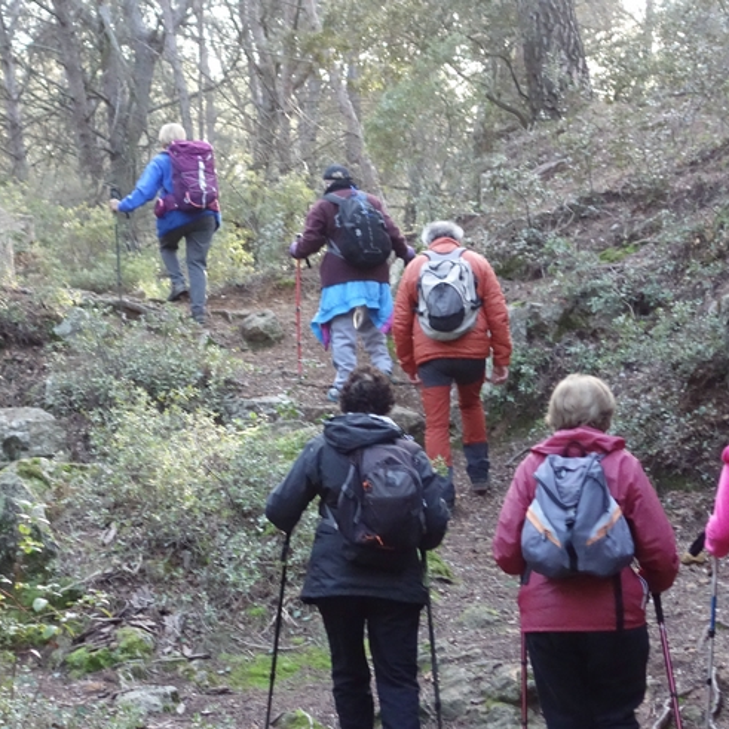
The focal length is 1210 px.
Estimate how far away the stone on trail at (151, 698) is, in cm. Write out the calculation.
Edges: (116, 703), (179, 694)
Real span: about 33.0 cm
Apparent span = sqrt((179 - 116)^2 + (703 - 694)^2) = 64 px
Distance from the camera = focal length * real span / apparent span = 1210 * 33.0 / 64 = 623.9 cm
